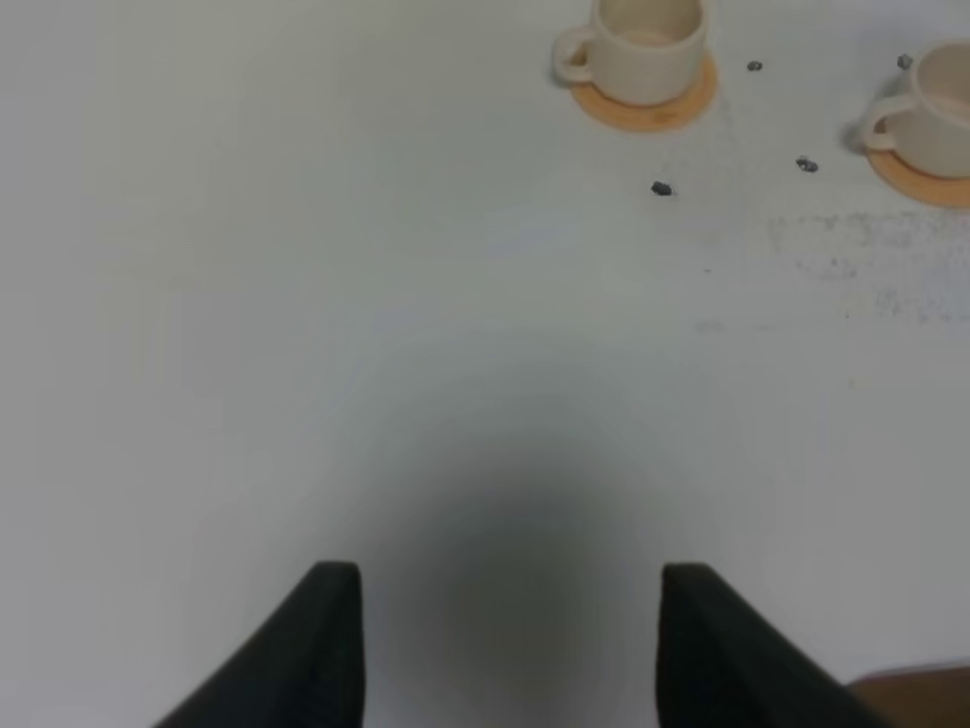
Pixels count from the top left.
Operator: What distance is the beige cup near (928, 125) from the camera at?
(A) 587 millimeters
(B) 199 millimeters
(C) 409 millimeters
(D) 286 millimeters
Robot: C
